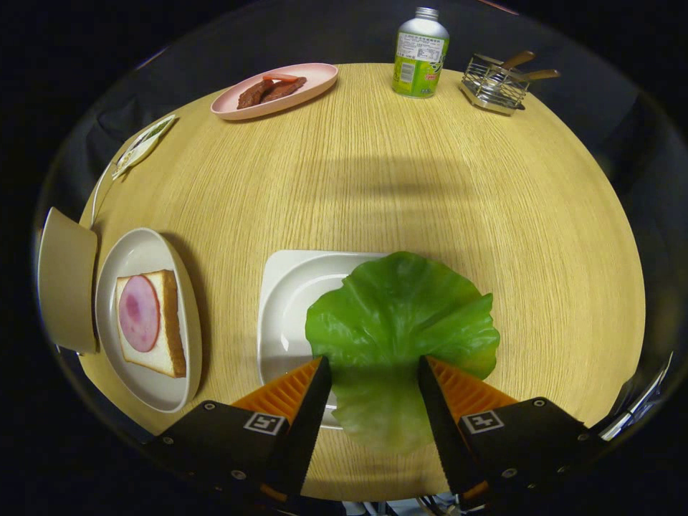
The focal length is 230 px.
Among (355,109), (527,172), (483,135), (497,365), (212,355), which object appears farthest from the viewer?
(355,109)

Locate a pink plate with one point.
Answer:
[312, 78]

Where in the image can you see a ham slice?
(139, 312)

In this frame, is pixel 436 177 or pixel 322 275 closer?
pixel 322 275

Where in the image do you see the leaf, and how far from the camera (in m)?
(398,322), 0.135 m

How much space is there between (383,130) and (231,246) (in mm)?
208

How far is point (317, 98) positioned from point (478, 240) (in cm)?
31.2

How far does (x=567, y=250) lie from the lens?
154 mm

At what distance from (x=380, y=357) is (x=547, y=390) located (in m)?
0.164

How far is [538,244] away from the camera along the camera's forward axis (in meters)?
0.161

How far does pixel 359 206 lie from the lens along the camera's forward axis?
0.193 m

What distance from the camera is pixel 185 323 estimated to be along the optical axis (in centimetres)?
14.0

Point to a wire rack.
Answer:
(494, 84)

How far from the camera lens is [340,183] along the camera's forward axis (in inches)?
8.02

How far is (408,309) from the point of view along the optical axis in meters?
0.136

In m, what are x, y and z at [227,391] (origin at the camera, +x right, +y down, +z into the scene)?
(-0.104, 0.126, 0.150)

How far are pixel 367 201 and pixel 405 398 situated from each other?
0.174 meters

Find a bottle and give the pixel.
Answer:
(419,54)

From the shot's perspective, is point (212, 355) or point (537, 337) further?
point (212, 355)

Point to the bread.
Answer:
(168,322)

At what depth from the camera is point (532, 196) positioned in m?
0.179

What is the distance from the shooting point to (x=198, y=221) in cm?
21.2

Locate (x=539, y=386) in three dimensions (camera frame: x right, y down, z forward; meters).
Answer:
(0.159, 0.125, 0.115)
